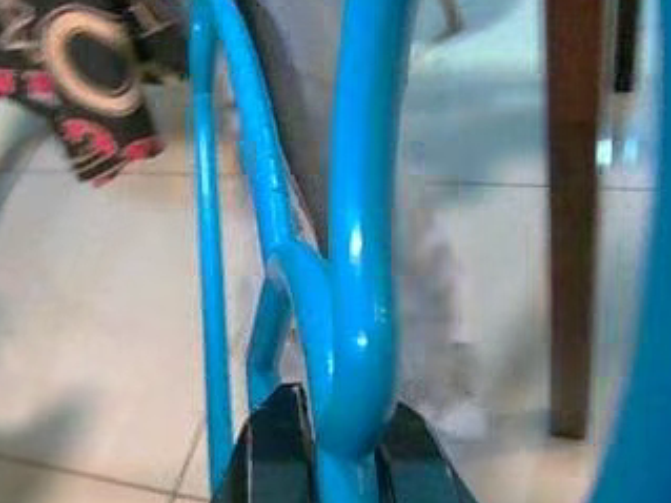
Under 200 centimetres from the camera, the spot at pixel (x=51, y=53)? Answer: Yes.
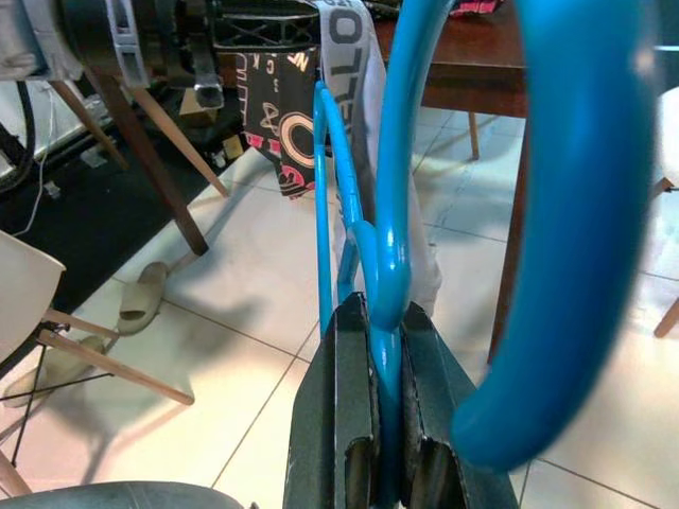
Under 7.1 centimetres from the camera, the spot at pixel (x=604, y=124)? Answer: Yes.
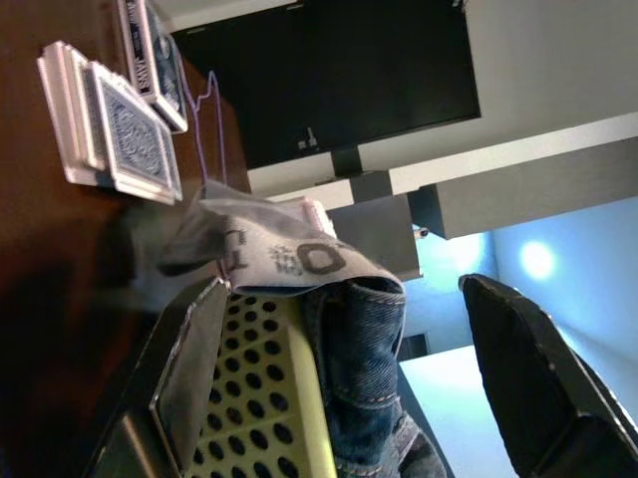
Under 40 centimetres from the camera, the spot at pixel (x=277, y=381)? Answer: Yes.
